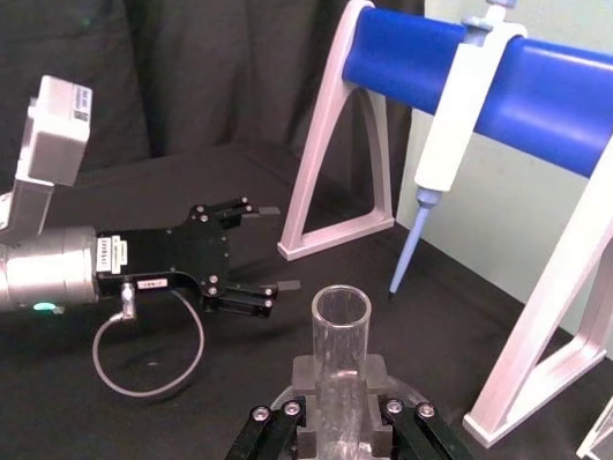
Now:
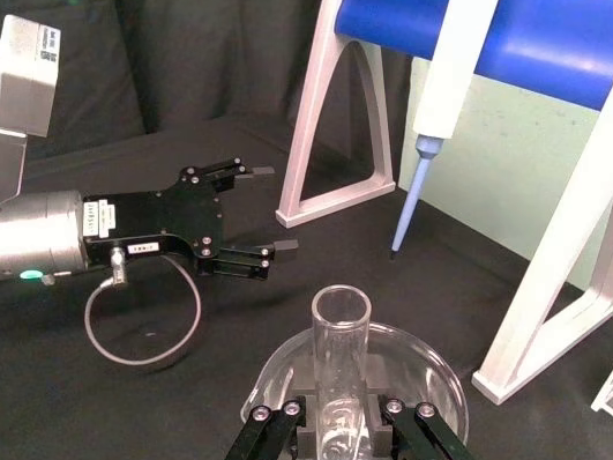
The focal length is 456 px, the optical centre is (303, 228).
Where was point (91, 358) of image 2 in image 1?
[95, 387]
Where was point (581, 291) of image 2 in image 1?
[571, 337]
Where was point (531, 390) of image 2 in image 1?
[520, 434]
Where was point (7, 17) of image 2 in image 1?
[44, 78]
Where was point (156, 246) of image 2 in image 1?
[165, 282]
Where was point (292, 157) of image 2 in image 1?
[296, 193]
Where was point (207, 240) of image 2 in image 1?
[214, 279]
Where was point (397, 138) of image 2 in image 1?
[397, 169]
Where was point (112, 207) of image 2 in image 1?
[124, 243]
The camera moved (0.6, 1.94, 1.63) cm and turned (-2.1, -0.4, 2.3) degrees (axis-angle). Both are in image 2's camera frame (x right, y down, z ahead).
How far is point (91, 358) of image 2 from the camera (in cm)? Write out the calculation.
Match in image 1: (95, 387)
Lens distortion: small
With the camera's turn undone = (95, 387) rotated by (2.1, 0.4, -2.3) degrees = (107, 376)
Shift in y = 376 - 358 = 18 px
Pixels from centre = 376 - 228 = 148 px
Depth = (focal length * move down - pixels from centre * move ahead) / shift = (456 * 1.94 - 148 * 1.63) / 18 = (884.64 - 241.24) / 18 = 643.4 / 18 = 35.7 cm
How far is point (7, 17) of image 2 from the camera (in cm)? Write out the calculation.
Match in image 1: (44, 78)
Lens distortion: small
With the camera's turn undone = (44, 78) rotated by (2.1, 0.4, -2.3) degrees = (39, 71)
Shift in y = 71 - 17 = 54 px
Pixels from centre = 71 - 228 = -157 px
Depth = (focal length * move down - pixels from centre * move ahead) / shift = (456 * 1.94 - (-157) * 1.63) / 54 = (884.64 - (-255.91)) / 54 = 1140.55 / 54 = 21.1 cm
